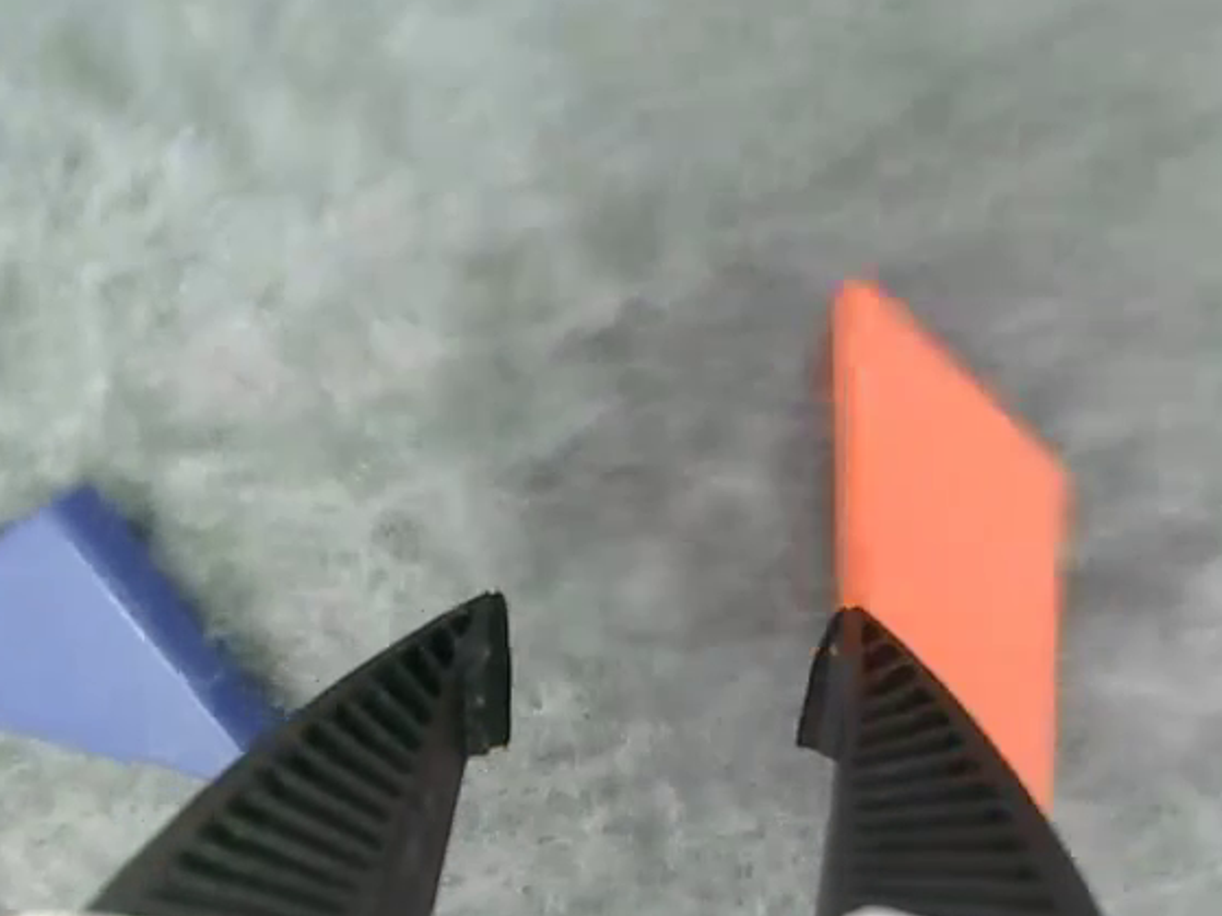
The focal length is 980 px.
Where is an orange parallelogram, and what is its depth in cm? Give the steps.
Location: (945, 525)
Edge pixels: (833, 552), (1065, 542)
Apparent size = √((1065 − 833)² + (552 − 542)²) = 232 px
Physical size ≈ 3.0 cm
Distance = focal length × physical size ÷ apparent size = 980 × 3.0 ÷ 232 = 12.7 cm
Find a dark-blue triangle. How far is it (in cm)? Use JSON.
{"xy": [51, 639], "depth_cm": 12.2}
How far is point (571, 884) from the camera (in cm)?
14.1
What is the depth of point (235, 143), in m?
0.115
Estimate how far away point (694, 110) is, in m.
0.114
